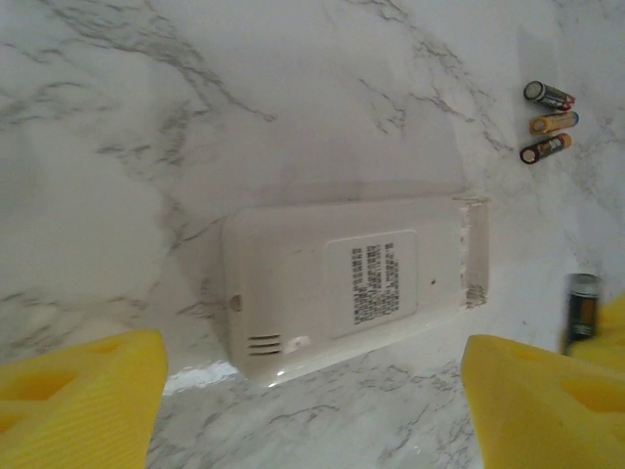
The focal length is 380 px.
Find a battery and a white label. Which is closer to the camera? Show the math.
Battery: at (537, 92), depth ≈ 20.7 cm
White label: at (372, 269), depth ≈ 12.8 cm
Comparison: 12.8 < 20.7
Closer: white label
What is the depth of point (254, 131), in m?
0.12
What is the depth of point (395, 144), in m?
0.16
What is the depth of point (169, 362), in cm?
10.9
